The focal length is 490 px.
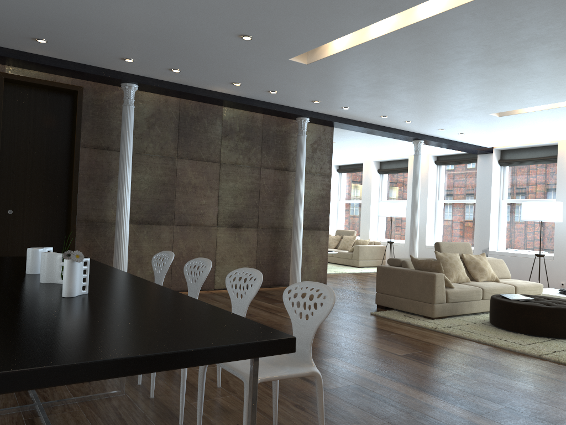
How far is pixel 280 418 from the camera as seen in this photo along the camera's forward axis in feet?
9.42

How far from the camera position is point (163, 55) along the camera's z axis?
18.7 feet

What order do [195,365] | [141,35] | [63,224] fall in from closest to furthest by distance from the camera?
[195,365] < [141,35] < [63,224]

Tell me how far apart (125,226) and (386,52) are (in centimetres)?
398

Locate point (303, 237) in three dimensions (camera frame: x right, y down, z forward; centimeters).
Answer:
(36, 44, 868)

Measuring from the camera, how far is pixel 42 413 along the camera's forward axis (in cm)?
273

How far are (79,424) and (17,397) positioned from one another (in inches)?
24.2

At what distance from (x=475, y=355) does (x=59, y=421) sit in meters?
3.51

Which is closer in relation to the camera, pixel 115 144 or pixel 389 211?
pixel 115 144

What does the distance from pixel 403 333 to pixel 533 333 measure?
56.5 inches

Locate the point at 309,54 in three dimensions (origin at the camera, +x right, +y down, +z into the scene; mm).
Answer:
(308, -1849, 5745)

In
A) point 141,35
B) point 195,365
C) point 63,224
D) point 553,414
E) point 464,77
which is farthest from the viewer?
point 63,224

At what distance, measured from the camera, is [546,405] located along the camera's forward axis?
3290 millimetres

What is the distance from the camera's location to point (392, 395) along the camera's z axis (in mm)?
3352

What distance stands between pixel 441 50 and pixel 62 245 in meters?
5.35

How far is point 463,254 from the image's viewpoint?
7.33 m

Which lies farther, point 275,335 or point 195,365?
point 275,335

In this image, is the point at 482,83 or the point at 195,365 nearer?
the point at 195,365

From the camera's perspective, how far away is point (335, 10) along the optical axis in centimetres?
426

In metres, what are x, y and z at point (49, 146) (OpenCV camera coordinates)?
(-3.12, -0.88, 6.56)

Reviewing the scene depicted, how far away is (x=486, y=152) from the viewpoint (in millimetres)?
11098

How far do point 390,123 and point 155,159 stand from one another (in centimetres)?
427

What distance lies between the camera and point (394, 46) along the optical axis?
5040 millimetres
